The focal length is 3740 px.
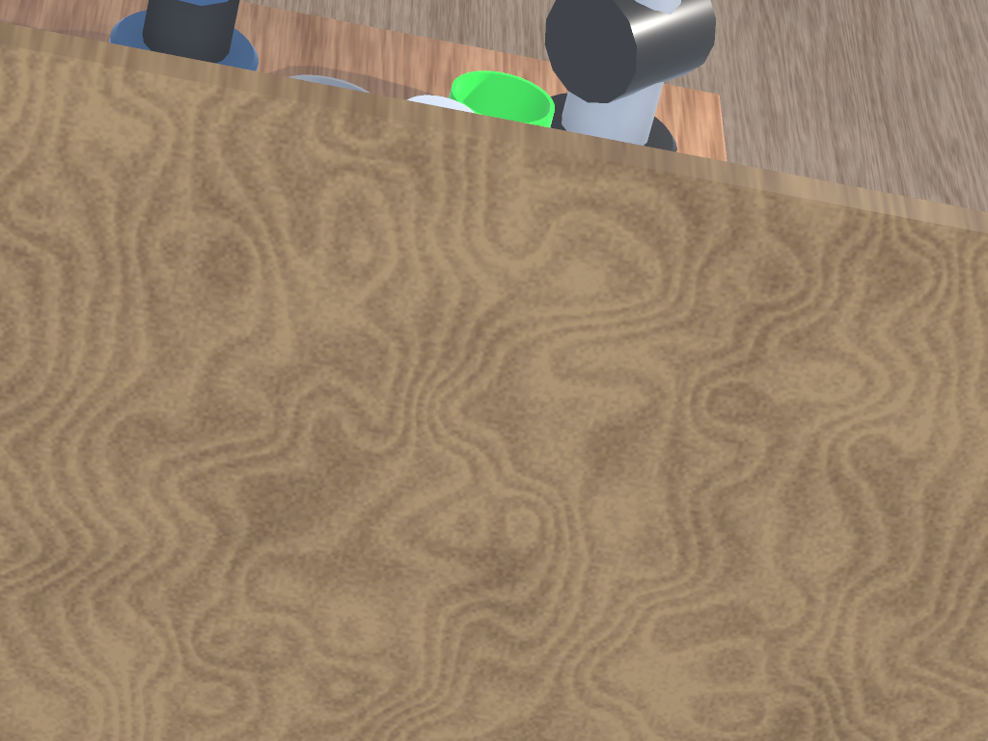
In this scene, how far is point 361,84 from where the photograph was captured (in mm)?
2784

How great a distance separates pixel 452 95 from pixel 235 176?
3.001 ft

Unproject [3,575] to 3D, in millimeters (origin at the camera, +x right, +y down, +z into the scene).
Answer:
(-234, 98, 1781)

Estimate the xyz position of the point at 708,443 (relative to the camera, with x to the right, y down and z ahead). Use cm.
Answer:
(10.0, 3.4, 174.1)

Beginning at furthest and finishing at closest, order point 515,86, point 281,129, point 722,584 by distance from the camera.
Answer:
point 515,86
point 722,584
point 281,129

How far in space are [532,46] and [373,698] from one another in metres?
3.149

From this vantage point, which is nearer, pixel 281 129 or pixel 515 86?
pixel 281 129

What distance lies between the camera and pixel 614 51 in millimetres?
2646

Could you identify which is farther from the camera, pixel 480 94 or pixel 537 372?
pixel 480 94

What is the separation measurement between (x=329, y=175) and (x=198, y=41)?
3.362 ft

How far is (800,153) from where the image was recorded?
4.827m

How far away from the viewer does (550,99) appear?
8.497 ft

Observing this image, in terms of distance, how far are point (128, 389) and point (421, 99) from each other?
0.487 meters

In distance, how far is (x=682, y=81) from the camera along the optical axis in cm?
492.5

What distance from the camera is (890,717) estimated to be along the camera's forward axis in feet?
6.000

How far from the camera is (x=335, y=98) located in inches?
65.06

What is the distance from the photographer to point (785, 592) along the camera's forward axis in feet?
5.866

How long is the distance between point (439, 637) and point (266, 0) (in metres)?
3.129

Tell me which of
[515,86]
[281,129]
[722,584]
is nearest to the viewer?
[281,129]

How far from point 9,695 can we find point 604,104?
3.244 ft

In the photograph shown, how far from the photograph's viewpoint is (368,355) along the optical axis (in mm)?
1715

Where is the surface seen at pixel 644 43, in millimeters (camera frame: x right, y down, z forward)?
(106, -230, 2637)
